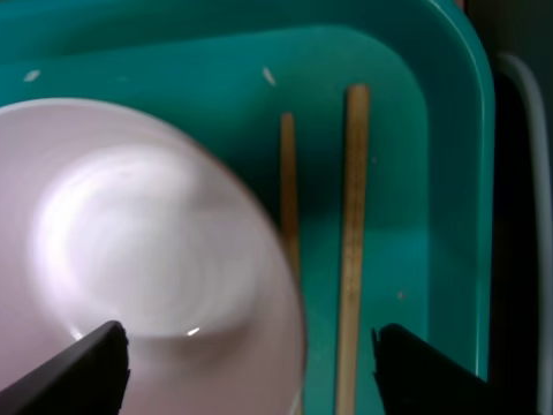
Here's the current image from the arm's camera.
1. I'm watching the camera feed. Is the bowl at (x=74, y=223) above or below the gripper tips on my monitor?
above
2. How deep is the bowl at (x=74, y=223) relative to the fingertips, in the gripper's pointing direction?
approximately 2.2 inches
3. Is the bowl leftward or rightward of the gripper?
left
